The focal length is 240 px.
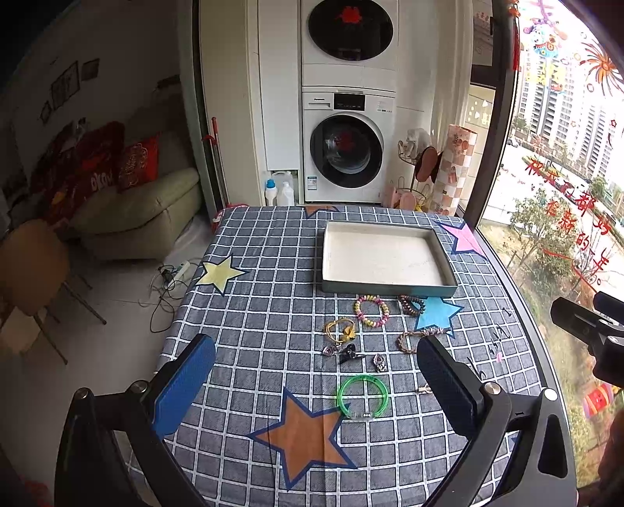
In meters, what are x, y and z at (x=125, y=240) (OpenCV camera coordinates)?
(-1.110, -0.156, 1.086)

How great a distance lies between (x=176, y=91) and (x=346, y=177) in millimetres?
1447

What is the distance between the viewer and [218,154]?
1.15 metres

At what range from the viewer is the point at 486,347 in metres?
0.37

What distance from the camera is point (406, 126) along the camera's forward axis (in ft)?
4.38

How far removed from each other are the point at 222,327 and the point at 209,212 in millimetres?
1317

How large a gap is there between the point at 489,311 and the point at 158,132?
2063mm

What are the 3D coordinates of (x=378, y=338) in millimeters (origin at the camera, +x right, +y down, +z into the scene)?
(112, 127, 403)

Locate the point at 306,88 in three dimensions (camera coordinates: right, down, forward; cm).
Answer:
(-5.1, -109.6, 118.4)

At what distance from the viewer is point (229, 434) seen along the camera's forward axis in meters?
0.28

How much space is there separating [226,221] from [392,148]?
1.29 meters

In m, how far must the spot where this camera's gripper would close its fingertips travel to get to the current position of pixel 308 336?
0.29

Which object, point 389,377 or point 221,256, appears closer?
point 389,377

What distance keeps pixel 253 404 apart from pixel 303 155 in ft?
5.10

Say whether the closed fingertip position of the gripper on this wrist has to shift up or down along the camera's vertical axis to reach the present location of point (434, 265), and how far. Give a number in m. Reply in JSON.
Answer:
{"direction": "up", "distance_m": 0.038}

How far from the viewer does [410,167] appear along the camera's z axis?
5.025 feet

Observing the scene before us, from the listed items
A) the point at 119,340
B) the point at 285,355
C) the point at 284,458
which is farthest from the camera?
the point at 119,340

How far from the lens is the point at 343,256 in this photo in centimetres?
55.4

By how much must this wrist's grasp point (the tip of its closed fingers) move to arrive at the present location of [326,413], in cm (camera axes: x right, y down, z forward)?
(1.8, 18.4, 18.0)

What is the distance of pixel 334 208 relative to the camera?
27.80 inches

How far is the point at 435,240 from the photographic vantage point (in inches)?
22.49

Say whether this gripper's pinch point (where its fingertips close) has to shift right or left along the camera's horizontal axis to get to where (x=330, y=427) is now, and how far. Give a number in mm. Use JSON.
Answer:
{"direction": "right", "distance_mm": 23}

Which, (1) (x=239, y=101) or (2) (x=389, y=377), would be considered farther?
(1) (x=239, y=101)

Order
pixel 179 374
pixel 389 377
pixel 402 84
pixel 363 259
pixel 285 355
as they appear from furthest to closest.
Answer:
1. pixel 402 84
2. pixel 363 259
3. pixel 285 355
4. pixel 389 377
5. pixel 179 374

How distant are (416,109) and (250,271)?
152.8cm

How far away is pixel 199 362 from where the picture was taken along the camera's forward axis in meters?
0.09

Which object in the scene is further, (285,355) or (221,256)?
(221,256)
